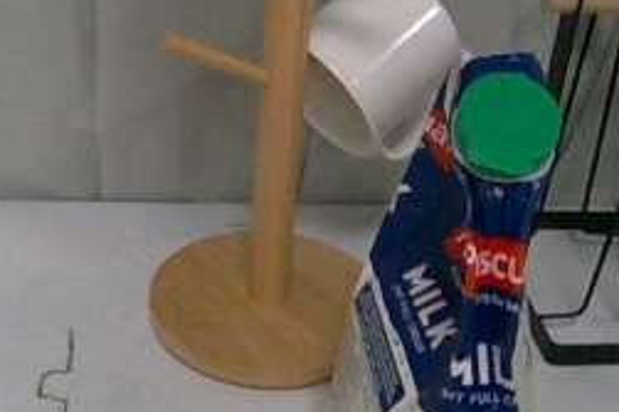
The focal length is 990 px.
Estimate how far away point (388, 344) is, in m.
0.350
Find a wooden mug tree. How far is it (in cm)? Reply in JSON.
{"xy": [247, 304], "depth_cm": 51.7}
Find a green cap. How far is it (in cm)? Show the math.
Pixel: (506, 114)
Edge pixels: (458, 112), (558, 137)
Span in pixels = √((558 − 458)² + (137 − 112)²) = 103 px
Physical span ≈ 3.0 cm
Depth = focal length × physical span ÷ span in pixels = 990 × 3.0 ÷ 103 = 28.8 cm
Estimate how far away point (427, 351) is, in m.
0.333
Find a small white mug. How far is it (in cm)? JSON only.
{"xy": [385, 40], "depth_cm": 45.8}
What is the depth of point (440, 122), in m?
0.359
